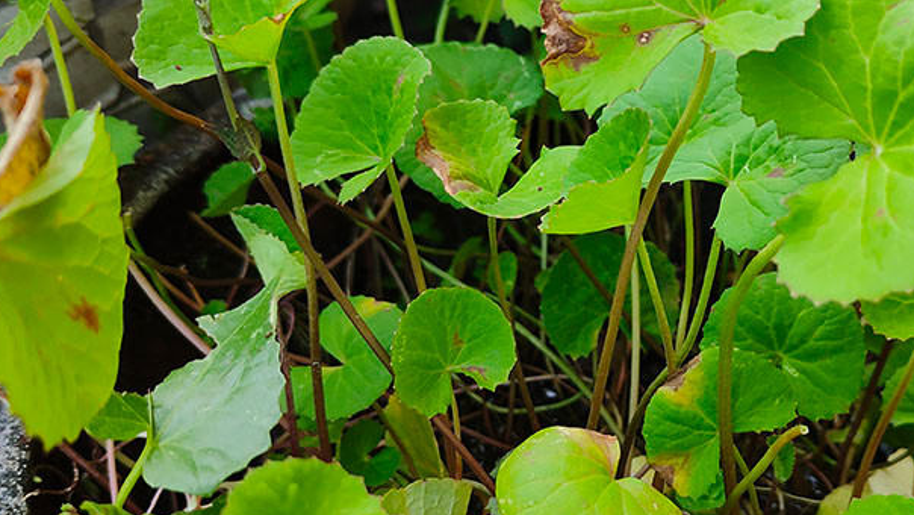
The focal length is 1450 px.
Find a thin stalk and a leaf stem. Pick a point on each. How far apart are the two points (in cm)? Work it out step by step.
Thin stalk: pixel (307, 271), depth ≈ 25.4 cm
Leaf stem: pixel (642, 229), depth ≈ 25.6 cm
Offset across the image ≈ 5.9 cm
Depth offset = 25.6 - 25.4 = 0.2 cm
Distance = √(offset across the image² + depth offset²) = √(5.9² + 0.2²) = 5.9 cm
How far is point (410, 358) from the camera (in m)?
0.255
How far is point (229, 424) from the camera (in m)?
0.221
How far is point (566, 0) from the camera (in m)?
0.234
